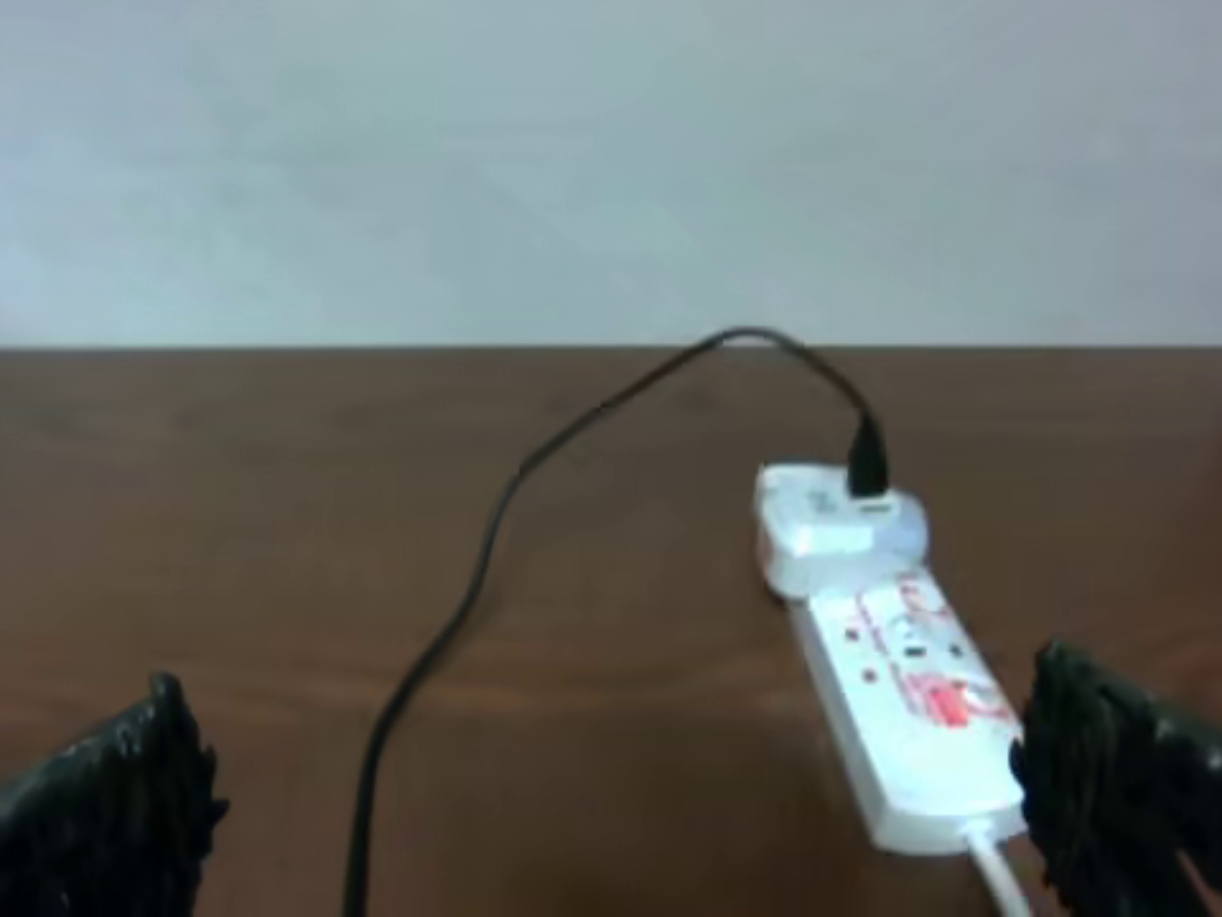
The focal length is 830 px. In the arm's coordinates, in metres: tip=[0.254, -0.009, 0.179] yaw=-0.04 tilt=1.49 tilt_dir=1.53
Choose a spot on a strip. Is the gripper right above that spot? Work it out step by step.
Strip: pixel (897, 668)
Spot straight below the gripper: below the image
Gap right in the image ≈ 0.117 m
Gap up in the image ≈ 0.169 m
Image right, in the arm's axes = (cos(yaw), sin(yaw)) = (cos(-0.04), sin(-0.04)) = (0.999, -0.040)
Image up, in the arm's axes = (-sin(yaw), cos(yaw)) = (0.040, 0.999)
Move = gap right · image right + gap up · image up = 0.117 · (0.999, -0.040) + 0.169 · (0.040, 0.999) = (0.124, 0.164) m
New position = tip + move = (0.254, -0.009) + (0.124, 0.164) = (0.378, 0.155) m
Distance to move = √(0.124² + 0.164²) = 0.206 m
Lined up (within 0.02 m)? 0.206 ≥ 0.02, so no
